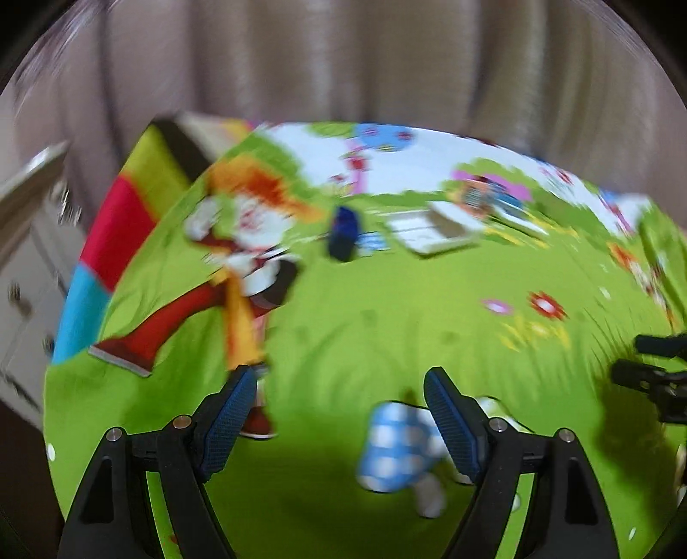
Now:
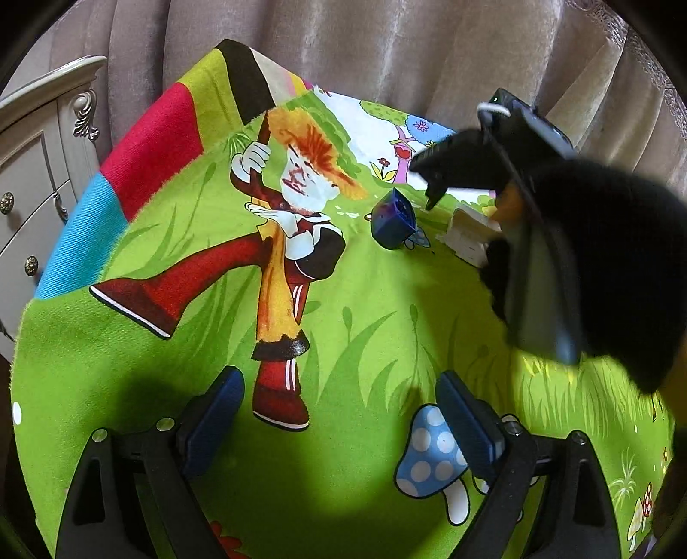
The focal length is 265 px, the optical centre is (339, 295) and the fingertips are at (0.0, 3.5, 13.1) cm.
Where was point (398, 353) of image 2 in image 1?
[355, 358]
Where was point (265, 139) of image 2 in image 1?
[213, 194]
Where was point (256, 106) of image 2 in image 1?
[197, 167]
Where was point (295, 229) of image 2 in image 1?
[250, 268]
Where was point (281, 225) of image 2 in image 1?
[232, 269]
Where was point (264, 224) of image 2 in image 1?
[217, 271]
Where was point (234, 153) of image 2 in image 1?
[186, 215]
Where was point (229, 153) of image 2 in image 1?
[182, 216]
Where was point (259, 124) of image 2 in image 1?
[204, 182]
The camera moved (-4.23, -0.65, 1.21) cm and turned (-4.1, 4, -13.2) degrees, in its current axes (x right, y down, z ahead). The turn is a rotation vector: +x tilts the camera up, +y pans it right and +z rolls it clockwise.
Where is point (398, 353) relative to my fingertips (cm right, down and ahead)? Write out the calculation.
In image 1: (355, 358)
Lens distortion: small
Corrected for the turn = (355, 358) rotated by (4.1, -4, 13.2) degrees = (324, 338)
Disparity in x = 324 - 398 = -74 px
Pixels from centre = 324 - 339 = -15 px
Depth = (focal length * move right - pixels from centre * move ahead) / disparity = (265 * (-4.23) - (-15) * 1.21) / (-74) = (-1120.95 - (-18.15)) / (-74) = -1102.8 / (-74) = 14.9 cm
Right of the camera = (x - centre x) * depth / focal length = (398 - 339) * 14.9 / 265 = 3.3 cm
Down from the camera = (y - centre y) * depth / focal length = (353 - 295) * 14.9 / 265 = 3.3 cm
From the fingertips = (right, down, depth) - fingertips = (3.3, 3.3, 14.9) - (0.0, 3.5, 13.1) = (3.3, -0.2, 1.8) cm
Is that point where the fingertips would close? no
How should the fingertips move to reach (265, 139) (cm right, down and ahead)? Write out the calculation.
In image 1: (213, 194)
Lens distortion: too large to triangulate
Estimated depth: about 17.2 cm
Right of the camera: about -5.7 cm
Down from the camera: about -11.9 cm
From the fingertips = (right, down, depth) - fingertips = (-5.7, -11.9, 17.2) - (0.0, 3.5, 13.1) = (-5.7, -15.4, 4.1) cm
Is that point where the fingertips would close? no
